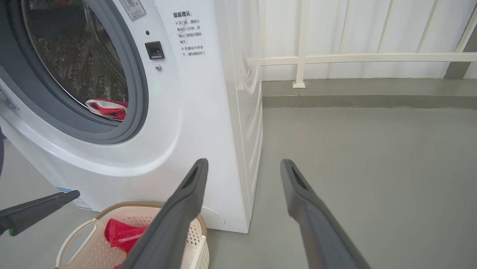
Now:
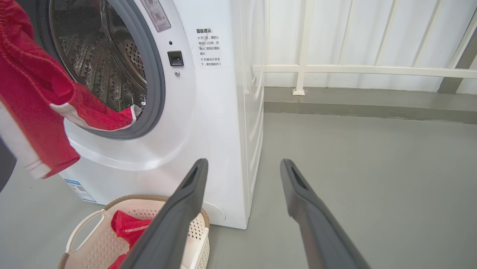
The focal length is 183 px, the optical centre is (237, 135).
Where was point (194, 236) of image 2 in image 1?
[193, 242]
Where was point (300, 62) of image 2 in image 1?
[299, 54]
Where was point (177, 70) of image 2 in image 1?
[158, 63]
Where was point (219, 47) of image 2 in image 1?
[201, 32]
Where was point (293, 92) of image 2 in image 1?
[293, 85]
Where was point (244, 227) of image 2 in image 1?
[246, 231]
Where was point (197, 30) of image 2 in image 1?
[174, 14]
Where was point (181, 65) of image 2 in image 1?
[161, 57]
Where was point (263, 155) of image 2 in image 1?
[264, 153]
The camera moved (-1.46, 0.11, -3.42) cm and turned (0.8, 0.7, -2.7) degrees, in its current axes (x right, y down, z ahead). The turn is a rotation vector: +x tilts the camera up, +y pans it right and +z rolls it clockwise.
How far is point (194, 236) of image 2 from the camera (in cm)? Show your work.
In image 1: (193, 242)
Lens distortion: small
Without the rotation = (193, 242) rotated by (-0.8, -0.7, 2.7) degrees = (185, 244)
Disparity in x = 185 - 194 = -9 px, too small to triangulate
Depth by eye ≈ 47.2 cm
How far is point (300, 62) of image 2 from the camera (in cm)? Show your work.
In image 1: (299, 54)
Lens distortion: small
Without the rotation = (299, 54) rotated by (-0.8, -0.7, 2.7) degrees = (300, 60)
Disparity in y = 60 - 62 = -2 px, too small to triangulate
Depth by eye ≈ 96.2 cm
